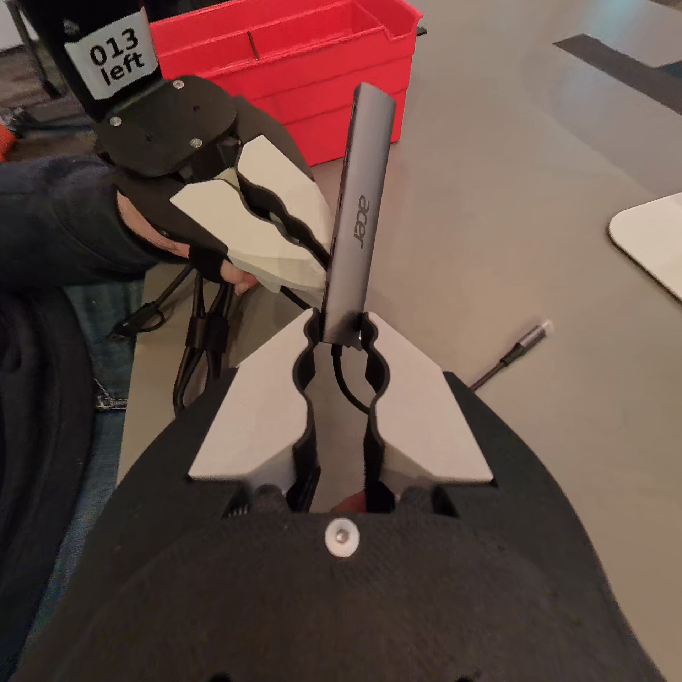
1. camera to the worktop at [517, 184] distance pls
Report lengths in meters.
0.282 m
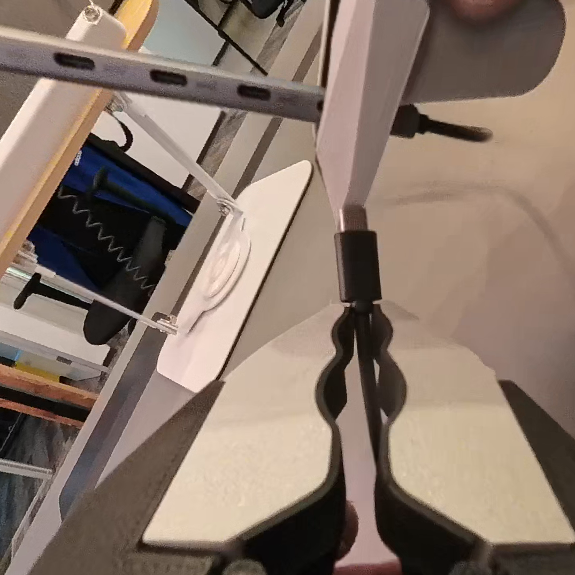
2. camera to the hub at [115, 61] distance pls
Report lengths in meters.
0.123 m
